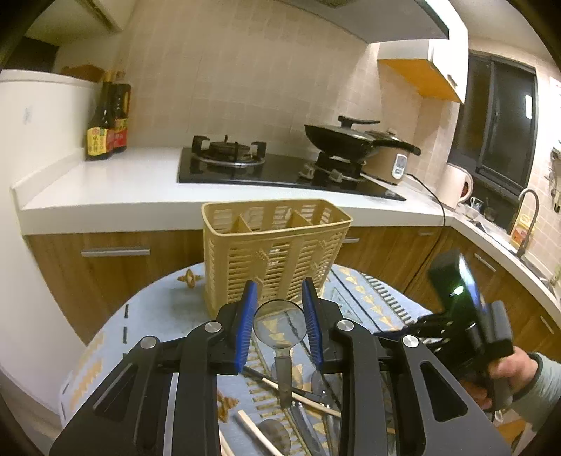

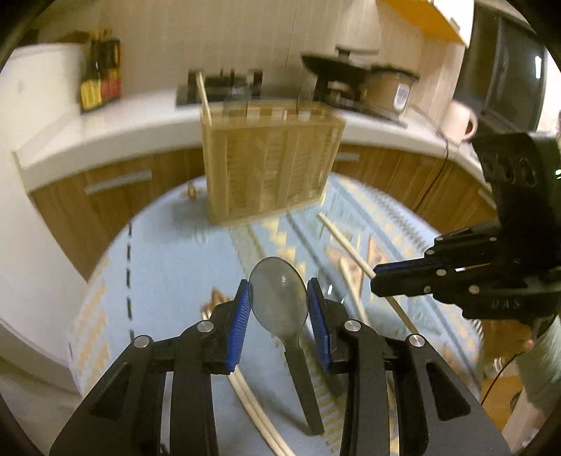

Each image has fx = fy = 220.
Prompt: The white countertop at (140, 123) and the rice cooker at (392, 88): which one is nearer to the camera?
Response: the white countertop

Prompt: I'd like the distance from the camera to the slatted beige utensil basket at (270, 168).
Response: 24.6 centimetres

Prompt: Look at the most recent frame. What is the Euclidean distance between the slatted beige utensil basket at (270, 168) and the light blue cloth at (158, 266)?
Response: 17.7 centimetres

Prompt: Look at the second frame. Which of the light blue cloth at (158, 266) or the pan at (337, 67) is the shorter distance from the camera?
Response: the light blue cloth

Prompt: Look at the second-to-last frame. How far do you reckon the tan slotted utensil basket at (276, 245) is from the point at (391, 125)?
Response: 128.0 centimetres

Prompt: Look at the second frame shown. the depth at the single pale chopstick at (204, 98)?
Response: 20.5 centimetres

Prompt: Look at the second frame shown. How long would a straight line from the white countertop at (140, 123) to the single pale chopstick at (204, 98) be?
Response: 14.4 centimetres

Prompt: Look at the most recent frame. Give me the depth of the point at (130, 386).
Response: 4.1 centimetres

